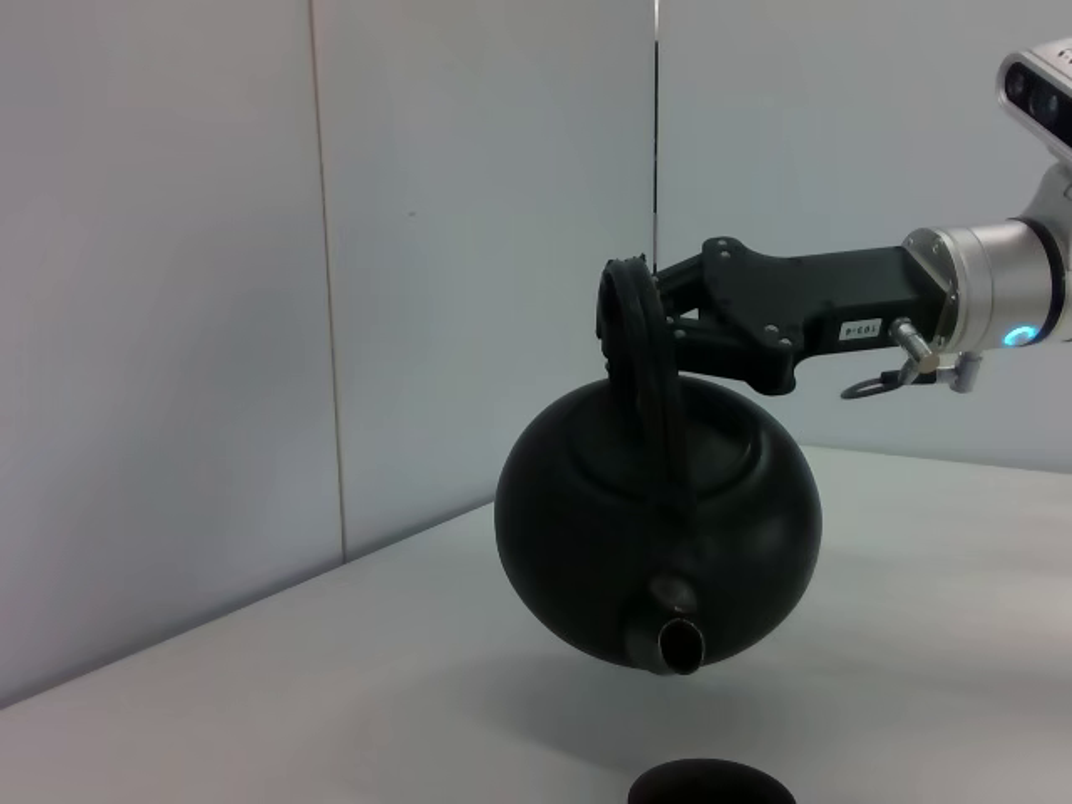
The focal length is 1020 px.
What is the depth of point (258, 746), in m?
0.417
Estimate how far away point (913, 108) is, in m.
0.793
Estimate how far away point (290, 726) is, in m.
0.432
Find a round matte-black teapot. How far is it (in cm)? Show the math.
Position in the image: (660, 520)
Edges: (558, 401), (757, 638)
Size in the image = √((757 - 558)² + (638 - 401)²) = 309 px
Actual size ≈ 11.6 cm
Depth = focal length · actual size / size in the image = 1020 · 11.6 / 309 = 38.3 cm
